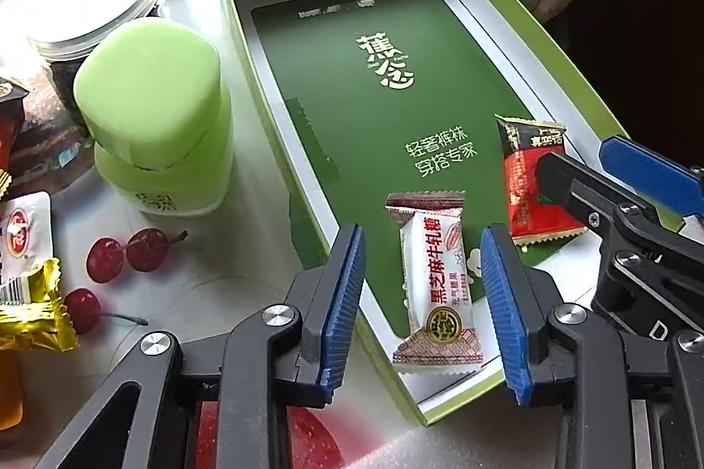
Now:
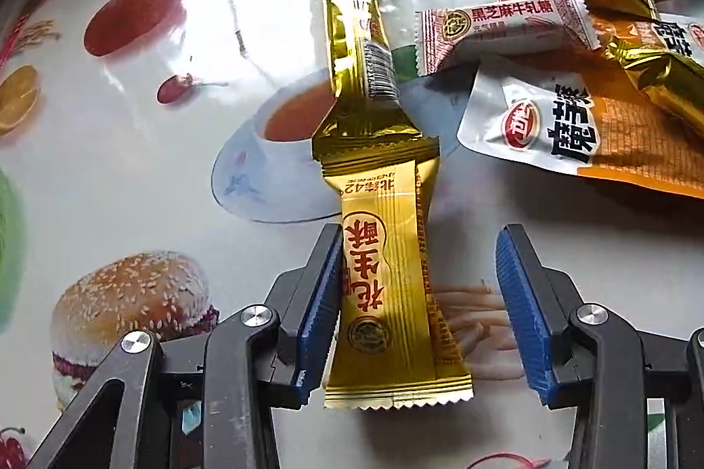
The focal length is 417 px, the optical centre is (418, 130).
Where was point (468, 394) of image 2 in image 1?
out of view
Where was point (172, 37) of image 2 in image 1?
out of view
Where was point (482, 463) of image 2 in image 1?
out of view
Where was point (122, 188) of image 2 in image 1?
out of view
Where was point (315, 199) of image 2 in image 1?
out of view
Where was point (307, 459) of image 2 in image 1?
out of view
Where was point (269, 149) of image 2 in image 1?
out of view
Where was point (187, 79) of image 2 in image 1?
out of view
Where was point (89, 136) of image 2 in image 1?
out of view
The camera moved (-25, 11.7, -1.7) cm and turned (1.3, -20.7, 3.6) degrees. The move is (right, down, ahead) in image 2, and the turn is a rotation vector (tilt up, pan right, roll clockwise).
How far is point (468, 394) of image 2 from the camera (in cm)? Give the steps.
In image 1: out of view, so can't triangulate
Estimated depth ~ 8.9 cm
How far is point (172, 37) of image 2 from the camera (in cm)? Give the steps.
In image 1: out of view, so can't triangulate
Estimated depth ~ 19.8 cm
